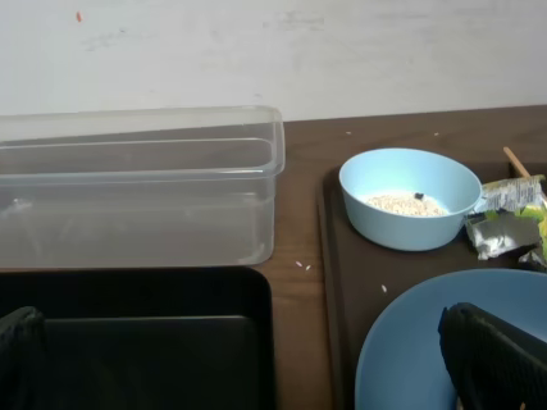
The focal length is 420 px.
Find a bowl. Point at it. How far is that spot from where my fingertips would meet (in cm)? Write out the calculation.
Where the fingertips would meet: pixel (240, 327), depth ≈ 9.5 cm
Bowl: pixel (383, 171), depth ≈ 41.9 cm
Ahead = object depth - fingertip depth = 41.9 - 9.5 = 32.4 cm
Right of the fingertips ≈ 14.1 cm
Down from the fingertips ≈ -4.2 cm
Distance = sqrt(ahead^2 + right^2 + down^2) = sqrt(32.4^2 + 14.1^2 + (-4.2)^2) = 35.6 cm
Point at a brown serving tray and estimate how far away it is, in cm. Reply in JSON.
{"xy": [365, 267], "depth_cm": 34.6}
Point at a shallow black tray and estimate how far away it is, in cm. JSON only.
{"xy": [160, 333], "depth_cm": 29.9}
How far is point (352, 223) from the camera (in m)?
0.384
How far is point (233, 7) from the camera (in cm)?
53.9
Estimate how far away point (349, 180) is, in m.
0.410
